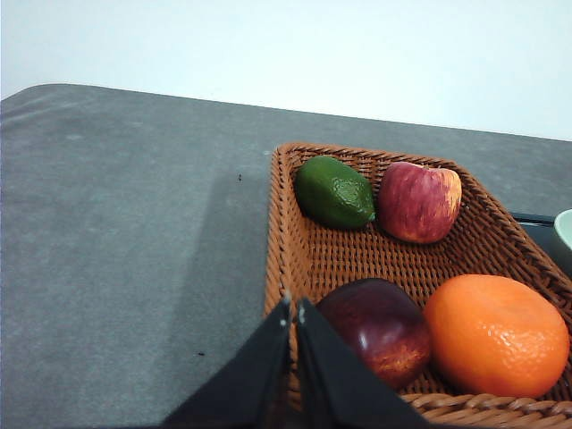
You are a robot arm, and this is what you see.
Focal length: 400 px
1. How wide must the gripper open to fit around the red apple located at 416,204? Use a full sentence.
To grasp the red apple located at 416,204, the gripper must open about 6.9 cm.
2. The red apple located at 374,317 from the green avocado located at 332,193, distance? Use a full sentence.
The Euclidean distance from the red apple located at 374,317 to the green avocado located at 332,193 measures 16.4 cm.
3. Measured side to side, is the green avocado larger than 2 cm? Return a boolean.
true
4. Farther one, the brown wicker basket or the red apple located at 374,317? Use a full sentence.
Seen from the camera, of the brown wicker basket and the red apple located at 374,317 the further one is the brown wicker basket.
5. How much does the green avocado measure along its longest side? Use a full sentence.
Judging from the image, the green avocado is about 8.2 cm long.
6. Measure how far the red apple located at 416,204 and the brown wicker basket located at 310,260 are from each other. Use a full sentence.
Going straight from the red apple located at 416,204 to the brown wicker basket located at 310,260 covers 10.0 cm.
